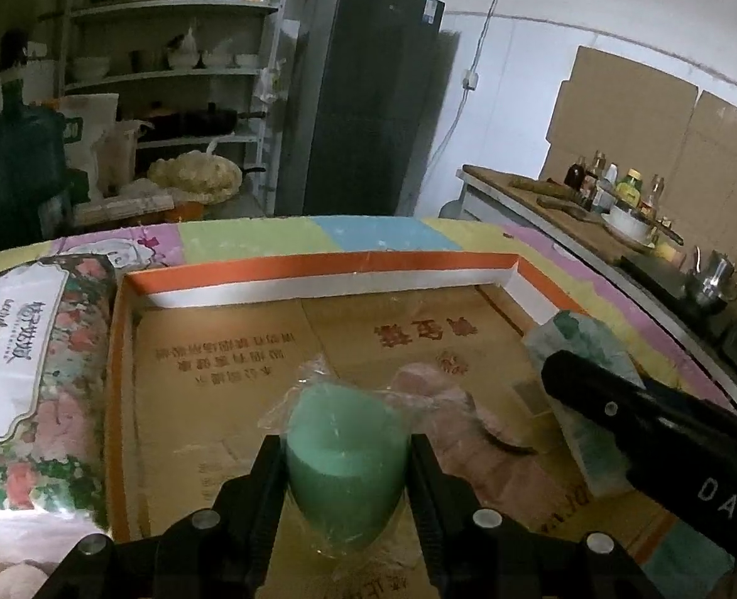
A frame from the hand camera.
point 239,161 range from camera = 184.1 centimeters
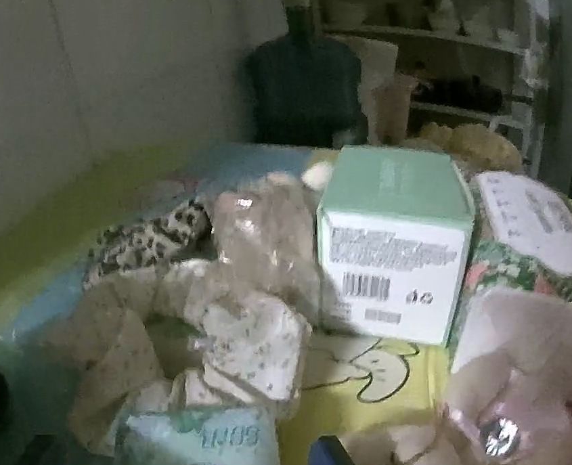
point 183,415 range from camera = 11.6 centimeters
